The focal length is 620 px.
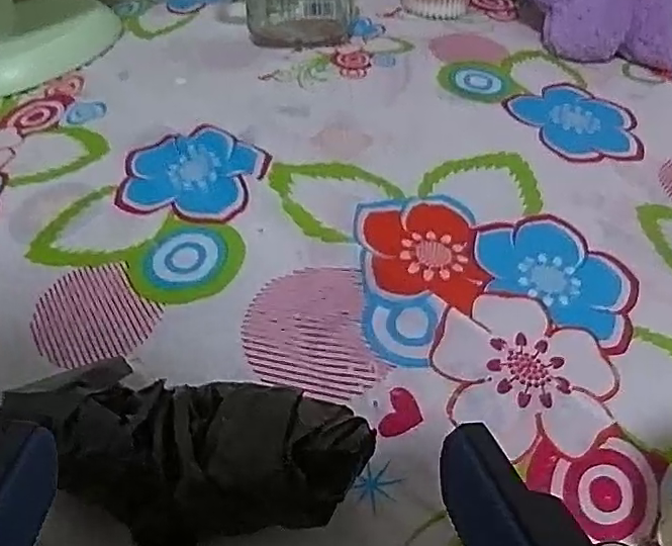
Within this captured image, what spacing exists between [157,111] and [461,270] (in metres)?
0.203

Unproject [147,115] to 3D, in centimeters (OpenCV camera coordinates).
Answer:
(-10.7, -9.1, 33.9)

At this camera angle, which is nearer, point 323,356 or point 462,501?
point 462,501

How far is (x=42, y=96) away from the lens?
369mm

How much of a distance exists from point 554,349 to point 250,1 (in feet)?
0.999

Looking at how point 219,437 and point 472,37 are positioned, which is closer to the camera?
point 219,437

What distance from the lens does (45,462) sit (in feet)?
0.337

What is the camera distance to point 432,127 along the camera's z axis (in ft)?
1.073

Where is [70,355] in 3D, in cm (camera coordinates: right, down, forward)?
(-9.6, 3.0, 21.1)

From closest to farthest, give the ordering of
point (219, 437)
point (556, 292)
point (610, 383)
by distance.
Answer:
point (219, 437)
point (610, 383)
point (556, 292)

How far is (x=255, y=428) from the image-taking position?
152mm

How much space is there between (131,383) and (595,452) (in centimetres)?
15.7

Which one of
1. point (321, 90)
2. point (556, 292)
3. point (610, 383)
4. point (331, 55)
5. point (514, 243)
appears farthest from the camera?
point (331, 55)

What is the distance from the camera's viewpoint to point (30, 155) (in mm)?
314

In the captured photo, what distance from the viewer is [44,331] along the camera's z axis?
21.9cm

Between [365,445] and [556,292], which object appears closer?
[365,445]

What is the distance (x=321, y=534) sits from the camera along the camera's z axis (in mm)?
167

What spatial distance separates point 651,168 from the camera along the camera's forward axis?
1.000ft

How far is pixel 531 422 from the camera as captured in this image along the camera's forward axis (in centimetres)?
19.5

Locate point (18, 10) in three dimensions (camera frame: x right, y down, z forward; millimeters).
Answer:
(-259, -223, 440)

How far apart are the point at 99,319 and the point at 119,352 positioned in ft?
0.064

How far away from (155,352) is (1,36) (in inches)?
13.20

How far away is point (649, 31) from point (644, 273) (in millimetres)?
239
